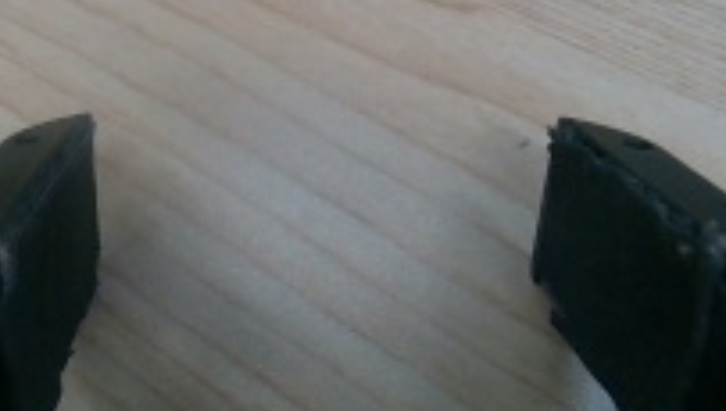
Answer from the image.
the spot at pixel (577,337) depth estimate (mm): 96
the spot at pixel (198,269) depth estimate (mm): 108
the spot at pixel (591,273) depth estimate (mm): 86
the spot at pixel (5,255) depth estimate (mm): 62
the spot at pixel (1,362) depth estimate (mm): 62
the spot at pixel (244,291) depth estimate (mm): 108
